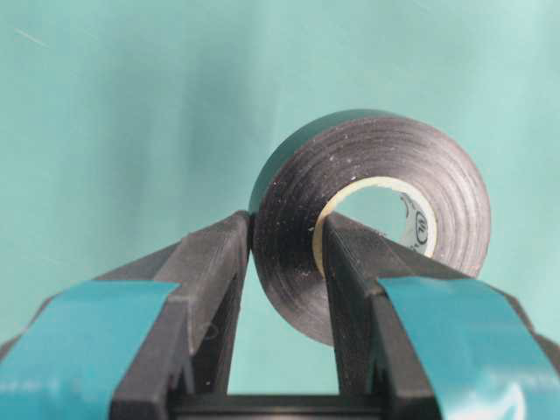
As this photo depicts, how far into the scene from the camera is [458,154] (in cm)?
14.0

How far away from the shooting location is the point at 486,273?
27.5cm

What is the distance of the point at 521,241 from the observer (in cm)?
27.5

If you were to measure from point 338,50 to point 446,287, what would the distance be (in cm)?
17.7

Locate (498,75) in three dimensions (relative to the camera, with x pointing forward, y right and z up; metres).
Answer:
(0.258, 0.106, 0.061)

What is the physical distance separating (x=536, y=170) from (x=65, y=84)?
219 millimetres

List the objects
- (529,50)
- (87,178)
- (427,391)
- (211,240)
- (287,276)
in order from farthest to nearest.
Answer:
(529,50) → (87,178) → (287,276) → (211,240) → (427,391)

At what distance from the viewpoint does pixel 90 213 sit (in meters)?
0.23

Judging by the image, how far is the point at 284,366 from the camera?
262 mm

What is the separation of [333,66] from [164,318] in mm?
184

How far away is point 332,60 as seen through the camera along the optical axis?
0.24m

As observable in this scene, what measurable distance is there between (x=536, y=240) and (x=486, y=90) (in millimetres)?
80

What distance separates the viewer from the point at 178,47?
22.7 cm

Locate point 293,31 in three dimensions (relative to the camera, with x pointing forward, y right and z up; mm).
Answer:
(236, 10, 74)

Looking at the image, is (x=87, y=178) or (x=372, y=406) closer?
(x=372, y=406)

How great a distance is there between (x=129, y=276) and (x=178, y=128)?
0.459 ft

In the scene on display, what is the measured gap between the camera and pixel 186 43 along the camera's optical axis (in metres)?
0.23

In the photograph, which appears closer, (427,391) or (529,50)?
(427,391)

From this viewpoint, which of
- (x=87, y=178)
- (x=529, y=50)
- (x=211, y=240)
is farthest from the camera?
(x=529, y=50)

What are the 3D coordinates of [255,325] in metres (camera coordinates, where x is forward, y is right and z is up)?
(0.256, -0.007, -0.055)

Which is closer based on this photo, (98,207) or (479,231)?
(479,231)

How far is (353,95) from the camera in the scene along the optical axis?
24.7 centimetres

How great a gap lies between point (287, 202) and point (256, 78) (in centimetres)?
11.2
